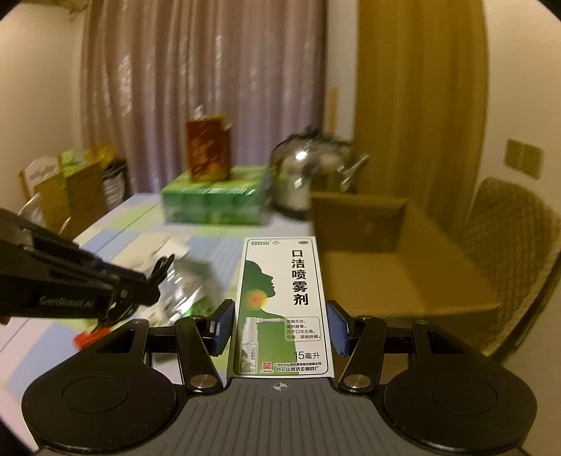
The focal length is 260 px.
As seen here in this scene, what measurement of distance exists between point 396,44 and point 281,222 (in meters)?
0.659

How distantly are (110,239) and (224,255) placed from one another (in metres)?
0.324

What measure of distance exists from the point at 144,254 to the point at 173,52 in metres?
1.418

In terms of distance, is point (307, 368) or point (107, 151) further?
point (107, 151)

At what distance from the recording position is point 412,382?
5.3cm

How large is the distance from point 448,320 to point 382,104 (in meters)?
0.687

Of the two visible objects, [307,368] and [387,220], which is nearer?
[307,368]

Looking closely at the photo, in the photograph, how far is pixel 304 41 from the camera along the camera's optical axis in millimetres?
1189

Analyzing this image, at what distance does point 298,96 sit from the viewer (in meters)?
1.365

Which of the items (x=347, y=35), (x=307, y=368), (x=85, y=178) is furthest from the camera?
(x=85, y=178)

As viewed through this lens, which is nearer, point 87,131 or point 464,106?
point 464,106

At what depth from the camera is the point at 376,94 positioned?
25.79 inches

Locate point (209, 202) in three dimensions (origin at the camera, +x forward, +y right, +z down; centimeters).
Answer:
(62.6, -17.2, -10.1)

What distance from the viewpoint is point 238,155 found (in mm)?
1606

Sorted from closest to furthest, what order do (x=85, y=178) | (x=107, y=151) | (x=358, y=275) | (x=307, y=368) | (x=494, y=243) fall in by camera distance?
(x=307, y=368) < (x=358, y=275) < (x=494, y=243) < (x=85, y=178) < (x=107, y=151)

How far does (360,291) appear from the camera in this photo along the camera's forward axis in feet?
1.450

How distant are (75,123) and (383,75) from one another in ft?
6.985

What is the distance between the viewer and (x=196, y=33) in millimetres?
1159

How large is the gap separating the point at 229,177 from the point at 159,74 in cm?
124.2

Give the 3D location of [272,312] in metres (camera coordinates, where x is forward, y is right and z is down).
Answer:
(0.135, -0.004, 0.036)

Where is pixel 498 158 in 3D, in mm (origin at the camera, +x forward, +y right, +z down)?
(604, 716, -279)

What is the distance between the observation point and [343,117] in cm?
85.2

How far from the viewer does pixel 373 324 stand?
9.0 cm
